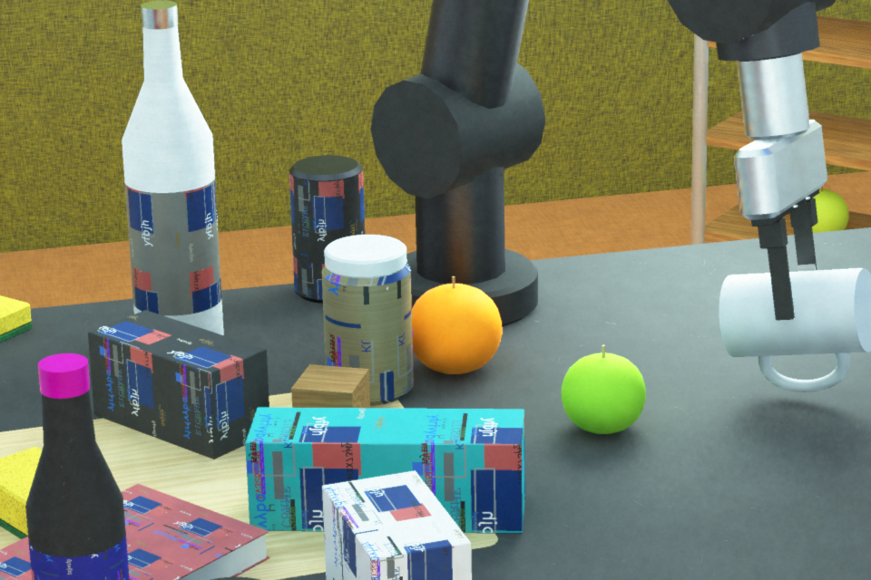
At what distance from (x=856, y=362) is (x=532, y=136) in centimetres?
34.3

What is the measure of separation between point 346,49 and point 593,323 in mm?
2385

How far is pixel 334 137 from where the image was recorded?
4512 mm

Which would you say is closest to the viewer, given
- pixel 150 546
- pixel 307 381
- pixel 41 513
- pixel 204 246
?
pixel 41 513

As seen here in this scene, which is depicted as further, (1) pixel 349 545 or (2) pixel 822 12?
(2) pixel 822 12

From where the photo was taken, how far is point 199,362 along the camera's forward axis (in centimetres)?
188.3

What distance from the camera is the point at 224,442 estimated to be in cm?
189.2

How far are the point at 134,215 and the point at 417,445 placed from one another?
0.431 metres

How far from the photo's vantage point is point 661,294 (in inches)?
86.71

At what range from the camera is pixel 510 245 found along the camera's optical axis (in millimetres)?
4426

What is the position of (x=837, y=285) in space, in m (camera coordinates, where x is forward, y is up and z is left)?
(1.900, 0.003, -0.314)

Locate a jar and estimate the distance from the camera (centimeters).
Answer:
(369, 312), 194.4 centimeters

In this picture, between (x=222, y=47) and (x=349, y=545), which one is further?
(x=222, y=47)

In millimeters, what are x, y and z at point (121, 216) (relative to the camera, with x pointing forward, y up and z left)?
(4474, 136, 577)

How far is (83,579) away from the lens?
149.2 cm

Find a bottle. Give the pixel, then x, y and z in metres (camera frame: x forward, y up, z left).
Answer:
(171, 187), at (2.028, 0.086, 0.220)

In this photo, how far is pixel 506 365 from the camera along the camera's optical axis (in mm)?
2053

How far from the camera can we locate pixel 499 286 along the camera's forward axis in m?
2.130

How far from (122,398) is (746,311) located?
501 mm
